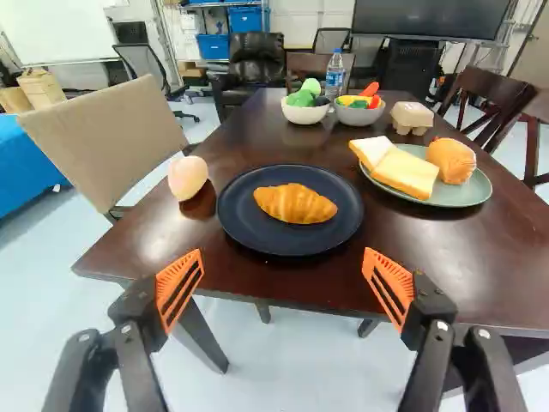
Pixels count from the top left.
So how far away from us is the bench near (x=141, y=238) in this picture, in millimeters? I'd estimate 319 millimeters.
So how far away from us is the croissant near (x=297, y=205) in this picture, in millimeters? I'd estimate 319 millimeters.
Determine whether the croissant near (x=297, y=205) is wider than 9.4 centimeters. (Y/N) N
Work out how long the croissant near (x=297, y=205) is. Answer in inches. Roughly 5.0 inches.
